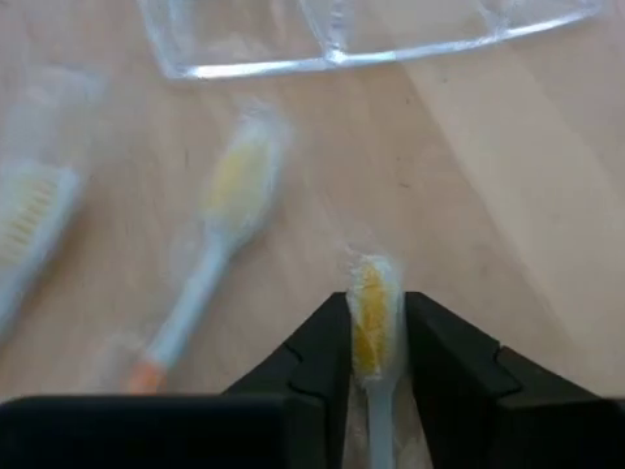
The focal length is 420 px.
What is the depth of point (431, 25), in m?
0.16
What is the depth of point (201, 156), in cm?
12.7
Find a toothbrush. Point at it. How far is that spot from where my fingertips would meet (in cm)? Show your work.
Where the fingertips would meet: at (376, 307), depth: about 10.9 cm
Toothbrush: at (245, 176), depth: about 12.2 cm
Forward = object depth - fingertip depth = 12.2 - 10.9 = 1.3 cm
Right of the fingertips: about -3.7 cm
Down from the fingertips: about -3.6 cm
Distance = sqrt(forward^2 + right^2 + down^2) = sqrt(1.3^2 + (-3.7)^2 + (-3.6)^2) = 5.3 cm
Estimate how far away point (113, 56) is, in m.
0.14
